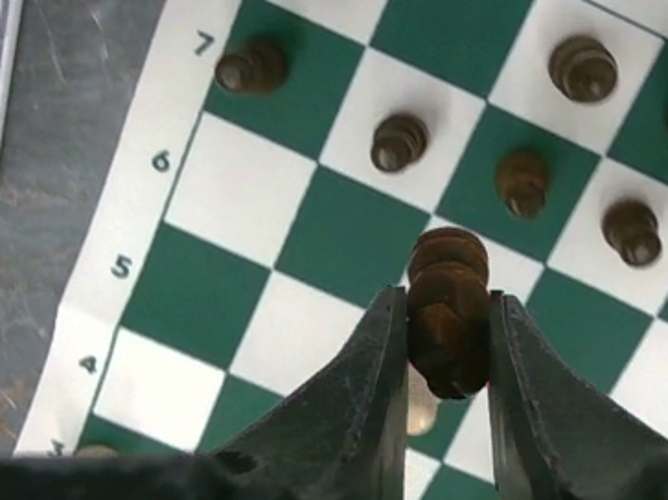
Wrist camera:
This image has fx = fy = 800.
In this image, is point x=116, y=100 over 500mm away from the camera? no
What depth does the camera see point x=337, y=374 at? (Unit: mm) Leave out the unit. 105
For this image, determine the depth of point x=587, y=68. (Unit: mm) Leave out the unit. 191
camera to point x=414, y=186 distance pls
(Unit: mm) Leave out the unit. 232
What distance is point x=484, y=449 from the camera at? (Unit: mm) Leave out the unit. 254
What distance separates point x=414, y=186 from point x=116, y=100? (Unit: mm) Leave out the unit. 91
